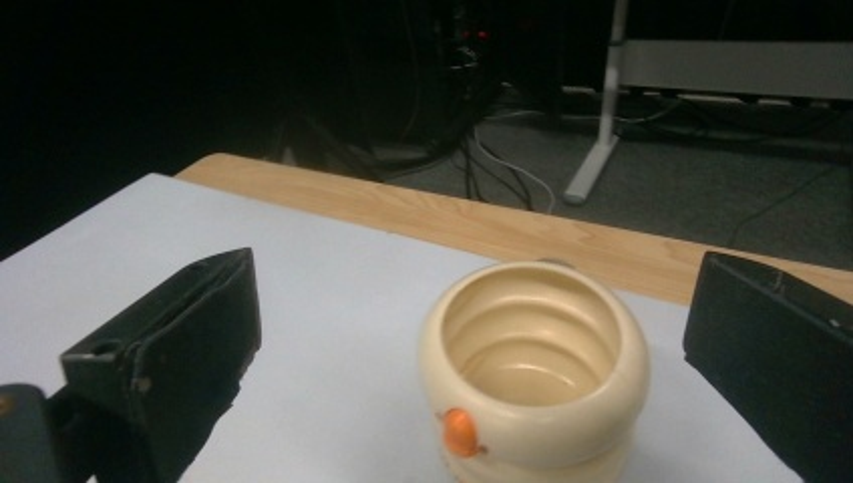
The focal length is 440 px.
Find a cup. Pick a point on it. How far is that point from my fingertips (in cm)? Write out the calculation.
Where the fingertips would meet: at (460, 266), depth ≈ 11.2 cm
Cup: at (534, 355), depth ≈ 25.3 cm
Ahead = object depth - fingertip depth = 25.3 - 11.2 = 14.1 cm
Right of the fingertips ≈ 5.4 cm
Down from the fingertips ≈ 6.0 cm
Distance = √(ahead² + right² + down²) = √(14.1² + 5.4² + 6.0²) = 16.2 cm
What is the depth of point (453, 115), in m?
1.736
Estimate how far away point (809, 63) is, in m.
1.216
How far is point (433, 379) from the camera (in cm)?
18.7
